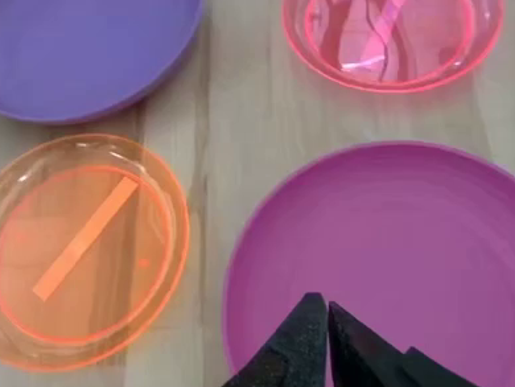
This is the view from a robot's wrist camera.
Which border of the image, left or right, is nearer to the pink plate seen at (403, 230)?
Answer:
right
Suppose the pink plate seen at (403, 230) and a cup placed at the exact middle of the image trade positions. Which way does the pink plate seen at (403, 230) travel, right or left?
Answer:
left
